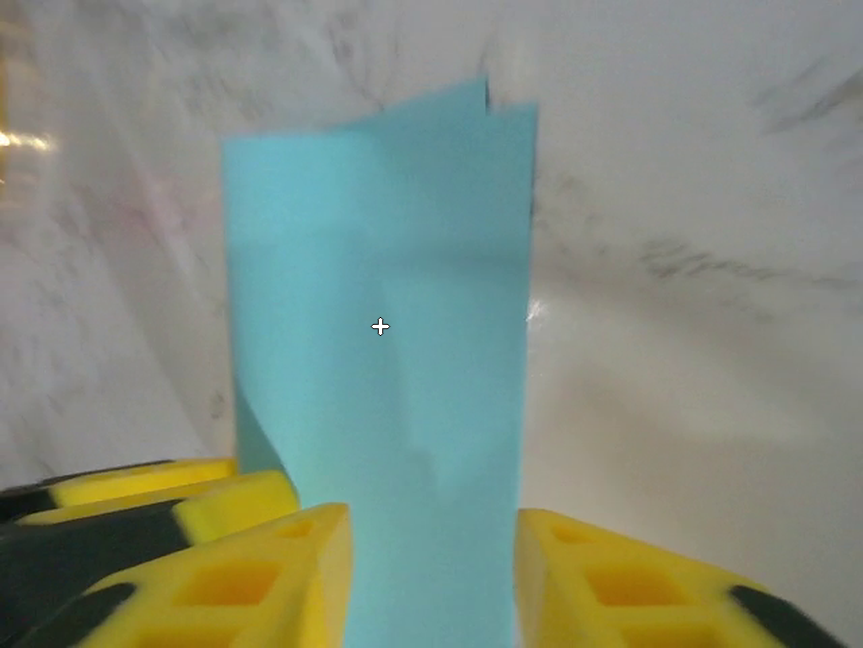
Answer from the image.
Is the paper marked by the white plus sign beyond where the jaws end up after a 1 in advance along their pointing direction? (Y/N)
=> Y
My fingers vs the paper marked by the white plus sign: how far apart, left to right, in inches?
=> 0.6 in to the left
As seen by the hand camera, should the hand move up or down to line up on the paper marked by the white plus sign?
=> Up
